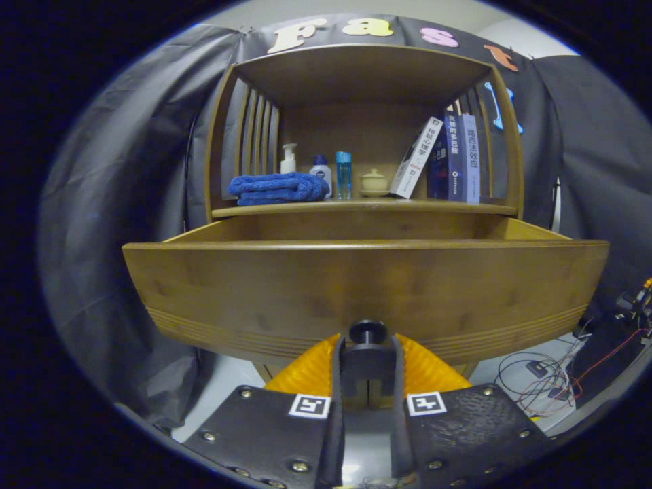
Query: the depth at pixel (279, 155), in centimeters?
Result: approximately 63.8 cm
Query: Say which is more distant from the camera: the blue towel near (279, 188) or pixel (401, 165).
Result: pixel (401, 165)
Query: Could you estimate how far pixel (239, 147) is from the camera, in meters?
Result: approximately 0.418 m
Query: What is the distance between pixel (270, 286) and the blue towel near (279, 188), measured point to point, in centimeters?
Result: approximately 27.6 cm
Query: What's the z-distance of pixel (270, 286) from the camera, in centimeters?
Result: approximately 15.9 cm
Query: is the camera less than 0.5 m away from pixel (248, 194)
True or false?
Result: true
